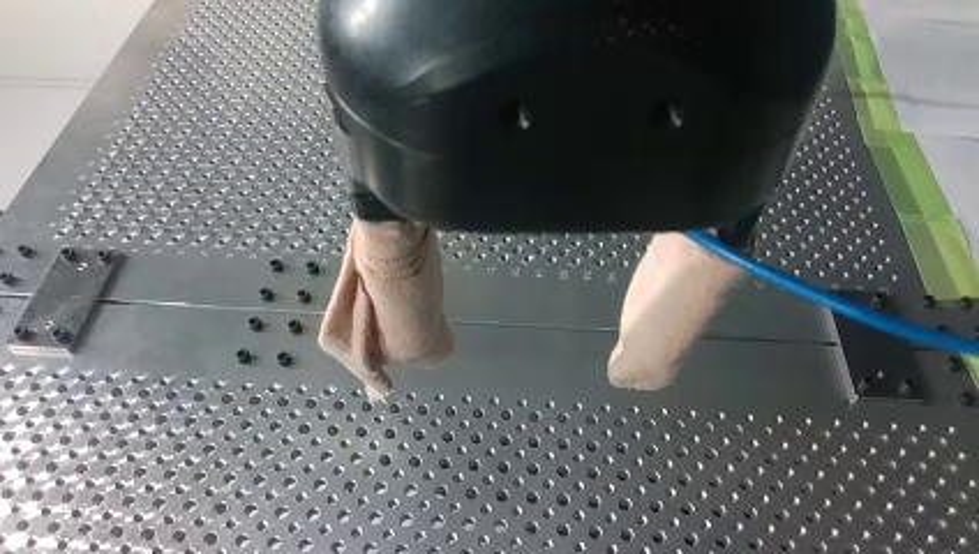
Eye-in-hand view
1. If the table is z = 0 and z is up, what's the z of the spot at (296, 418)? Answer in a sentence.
Relative to the table, the height of the spot at (296, 418) is 0.000 metres.
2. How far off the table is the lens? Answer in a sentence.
The camera is 0.446 metres above the table.
